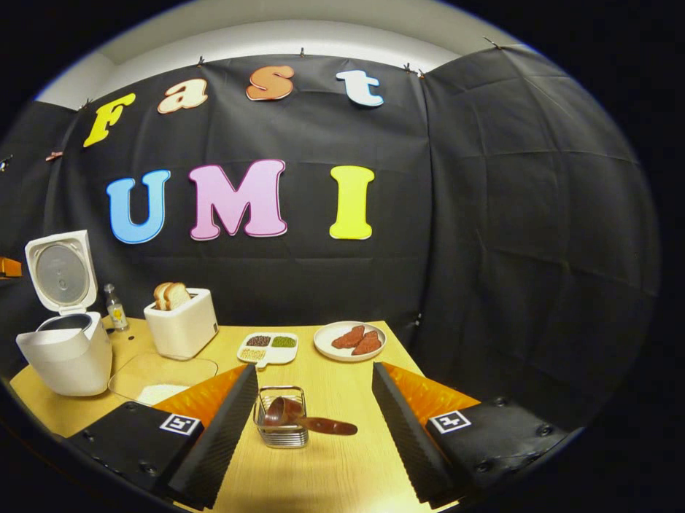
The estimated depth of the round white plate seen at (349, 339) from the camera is 0.607 metres.
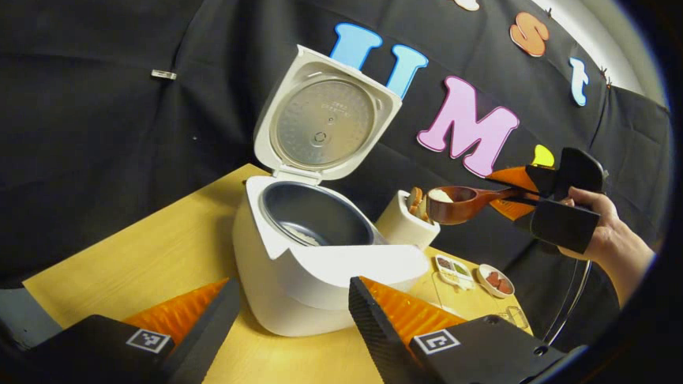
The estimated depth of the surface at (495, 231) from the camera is 0.839 metres.
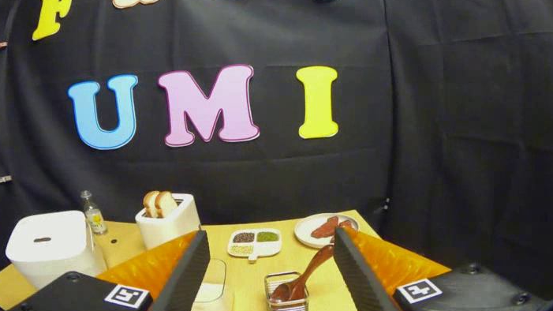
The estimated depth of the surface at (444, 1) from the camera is 0.636 metres.
